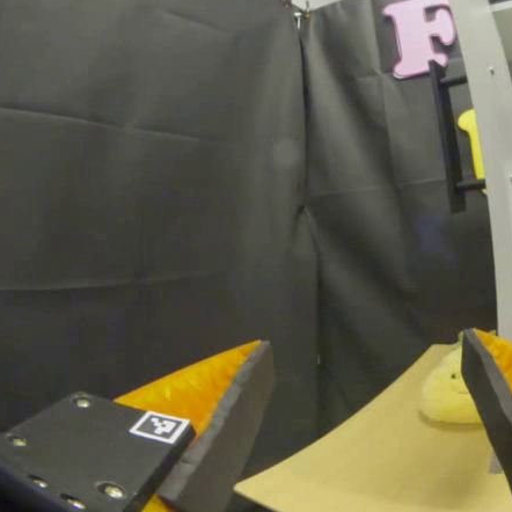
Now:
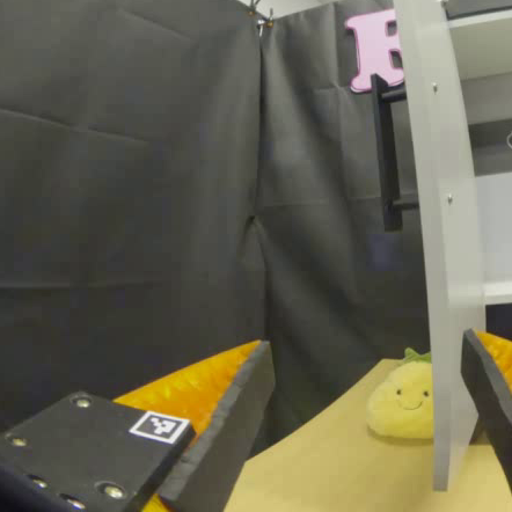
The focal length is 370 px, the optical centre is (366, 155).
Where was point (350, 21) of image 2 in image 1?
[387, 9]
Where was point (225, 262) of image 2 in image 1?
[277, 252]
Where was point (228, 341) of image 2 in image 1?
[281, 330]
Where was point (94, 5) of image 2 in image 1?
[129, 7]
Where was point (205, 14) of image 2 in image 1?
[241, 10]
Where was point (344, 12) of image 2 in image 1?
[380, 0]
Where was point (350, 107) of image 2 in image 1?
[394, 93]
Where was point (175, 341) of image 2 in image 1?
[229, 332]
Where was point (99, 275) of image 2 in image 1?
[151, 270]
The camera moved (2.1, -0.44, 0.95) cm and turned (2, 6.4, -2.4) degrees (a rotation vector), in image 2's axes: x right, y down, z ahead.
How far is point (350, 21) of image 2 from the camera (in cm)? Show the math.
In image 1: (387, 9)
Lens distortion: too large to triangulate
Depth ≈ 111.3 cm
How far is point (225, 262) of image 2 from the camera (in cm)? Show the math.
In image 1: (277, 252)
Lens distortion: too large to triangulate
Depth ≈ 104.7 cm
